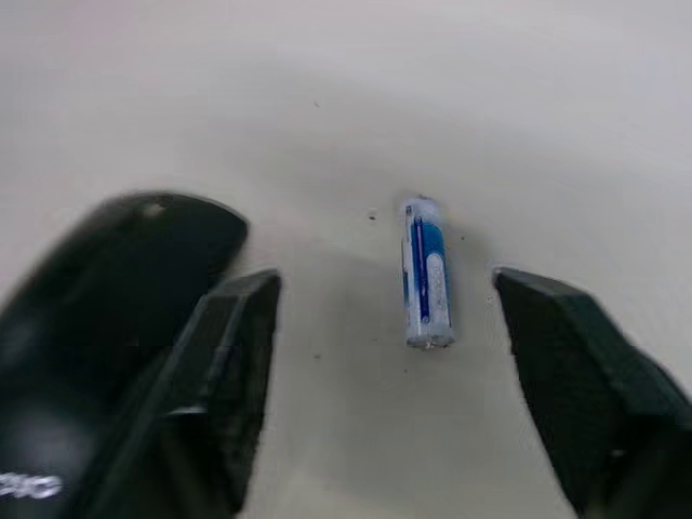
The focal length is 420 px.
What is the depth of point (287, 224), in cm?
14.2
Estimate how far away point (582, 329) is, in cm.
6.7
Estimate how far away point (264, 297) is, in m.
0.086
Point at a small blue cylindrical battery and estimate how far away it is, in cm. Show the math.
Pixel: (425, 270)
Opposite edges: (402, 273), (448, 270)
Span in the image = sqrt((448 - 402)^2 + (273 - 270)^2) = 46 px
Physical span ≈ 1.3 cm
Depth = focal length * physical span / span in the image = 420 * 1.3 / 46 = 11.9 cm
